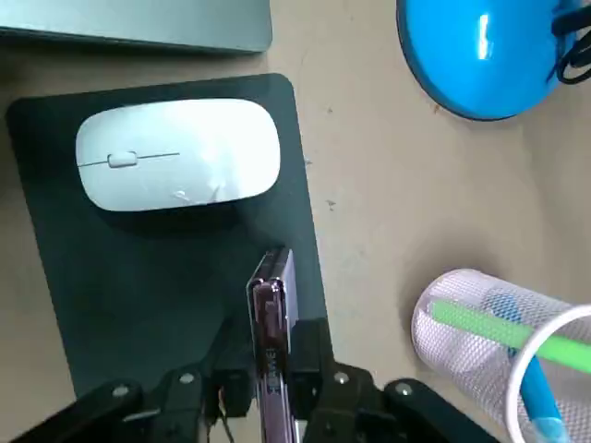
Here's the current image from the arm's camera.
Q: After exchanging the two side halves of this picture, would the left half contain the blue lamp?
A: Yes.
Q: In pixel coordinates where y counts downward from the top row, which of the blue lamp or the white mouse has the smaller y value?
A: The blue lamp.
Q: Someone directly in front of the camera, looking back at it, wants to face the blue lamp. Should they turn left or right?
A: Left.
Q: If the gripper ignored the item closer to the image's top edge, which of the white mouse or the blue lamp would it pick?
A: The white mouse.
Q: For the longest reach from an image edge to the white mouse, should the arm enter from the right or left edge?
A: Right.
Q: Which way should the camera pan to push the white mouse out of the frame as quickly as possible: left or right?
A: Right.
